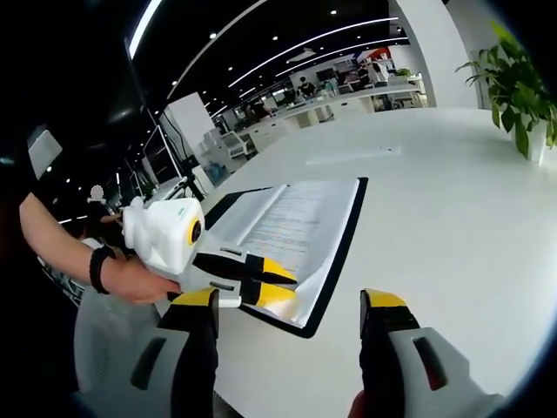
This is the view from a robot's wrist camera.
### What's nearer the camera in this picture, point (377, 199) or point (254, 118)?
Point (377, 199).

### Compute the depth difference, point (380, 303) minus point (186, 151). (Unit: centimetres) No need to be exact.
-385 cm.

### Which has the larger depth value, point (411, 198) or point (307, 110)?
Point (307, 110).

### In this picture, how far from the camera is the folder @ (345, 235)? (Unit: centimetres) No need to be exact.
26 cm.

